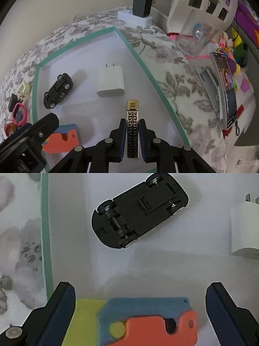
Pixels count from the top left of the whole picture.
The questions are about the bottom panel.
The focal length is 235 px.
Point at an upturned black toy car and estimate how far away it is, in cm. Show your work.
Location: (140, 215)
Edges: (125, 191), (151, 230)
Apparent size = √((151 − 125)² + (230 − 191)²) = 47 px
Physical size ≈ 3.4 cm
Depth = focal length × physical size / apparent size = 235 × 3.4 / 47 = 17.0 cm
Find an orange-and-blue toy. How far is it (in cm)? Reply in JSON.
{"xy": [151, 333], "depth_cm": 13.5}
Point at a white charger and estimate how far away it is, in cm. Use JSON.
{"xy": [254, 230], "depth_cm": 17.6}
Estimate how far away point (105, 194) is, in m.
0.195
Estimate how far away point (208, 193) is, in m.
0.213
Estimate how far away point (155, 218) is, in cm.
16.9
